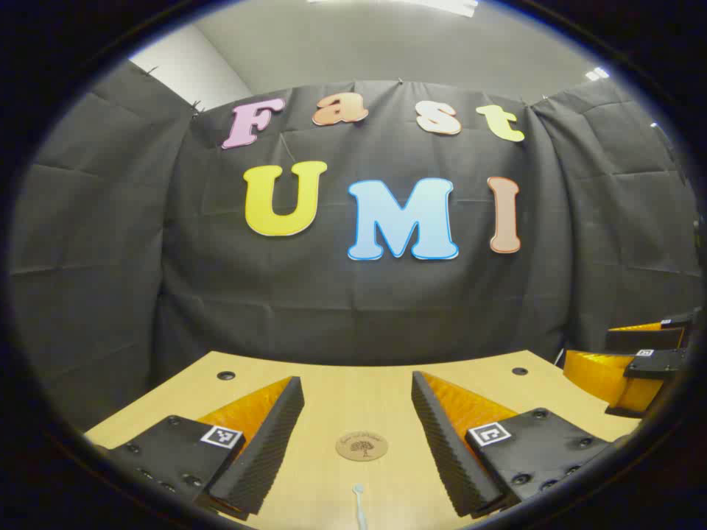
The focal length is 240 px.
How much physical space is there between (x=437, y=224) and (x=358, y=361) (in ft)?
2.125

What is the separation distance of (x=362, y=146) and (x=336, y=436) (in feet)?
3.534

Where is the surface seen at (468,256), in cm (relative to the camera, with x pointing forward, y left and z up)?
(79.7, -42.5, 3.8)

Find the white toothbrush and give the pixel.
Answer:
(360, 515)

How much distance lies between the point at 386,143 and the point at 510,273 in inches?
30.57

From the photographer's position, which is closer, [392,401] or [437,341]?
[392,401]

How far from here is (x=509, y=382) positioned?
0.471 metres

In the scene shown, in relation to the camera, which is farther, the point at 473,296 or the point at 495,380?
the point at 473,296

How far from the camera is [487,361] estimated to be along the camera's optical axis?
24.50 inches

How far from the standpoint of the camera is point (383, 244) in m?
0.841

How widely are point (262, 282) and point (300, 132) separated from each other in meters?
0.763

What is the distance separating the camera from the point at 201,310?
0.836 meters

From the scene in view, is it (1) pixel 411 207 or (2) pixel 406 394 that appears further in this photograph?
(1) pixel 411 207

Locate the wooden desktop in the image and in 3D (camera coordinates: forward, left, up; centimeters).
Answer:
(357, 390), at (51.4, -0.9, -35.6)

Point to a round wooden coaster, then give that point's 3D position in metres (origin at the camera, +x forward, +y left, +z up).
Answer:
(361, 446), at (0.300, -0.013, -0.366)

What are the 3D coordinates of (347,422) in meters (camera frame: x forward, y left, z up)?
(0.376, 0.014, -0.361)

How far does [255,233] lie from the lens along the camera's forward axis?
2.807 feet

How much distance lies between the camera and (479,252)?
78.7cm

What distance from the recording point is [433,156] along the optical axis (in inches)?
32.33

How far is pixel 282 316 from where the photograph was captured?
0.831 meters
